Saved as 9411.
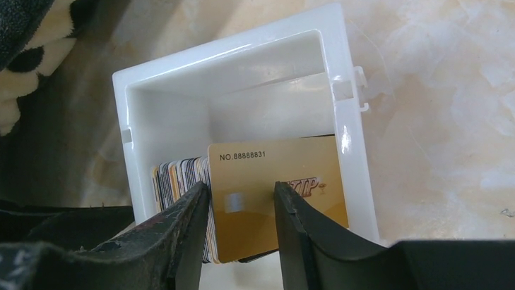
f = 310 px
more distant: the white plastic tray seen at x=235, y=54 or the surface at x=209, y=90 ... surface at x=209, y=90
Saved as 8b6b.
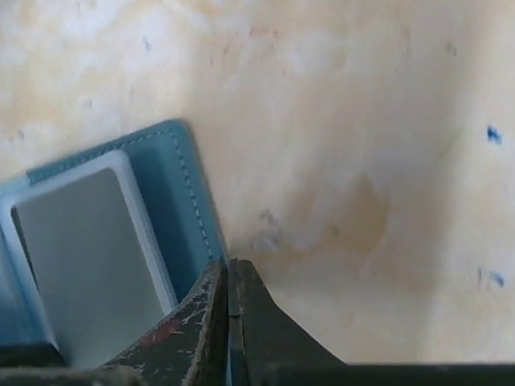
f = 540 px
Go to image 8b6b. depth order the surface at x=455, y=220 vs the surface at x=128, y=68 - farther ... surface at x=128, y=68
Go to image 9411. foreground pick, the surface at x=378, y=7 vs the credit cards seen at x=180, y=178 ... credit cards seen at x=180, y=178
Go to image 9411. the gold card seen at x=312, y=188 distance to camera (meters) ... 0.16
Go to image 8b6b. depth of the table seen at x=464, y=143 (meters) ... 0.13
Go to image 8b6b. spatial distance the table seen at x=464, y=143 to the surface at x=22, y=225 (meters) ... 0.13
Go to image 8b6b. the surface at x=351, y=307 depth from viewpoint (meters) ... 0.14
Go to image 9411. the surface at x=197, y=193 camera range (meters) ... 0.12
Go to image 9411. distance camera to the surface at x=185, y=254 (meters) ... 0.09
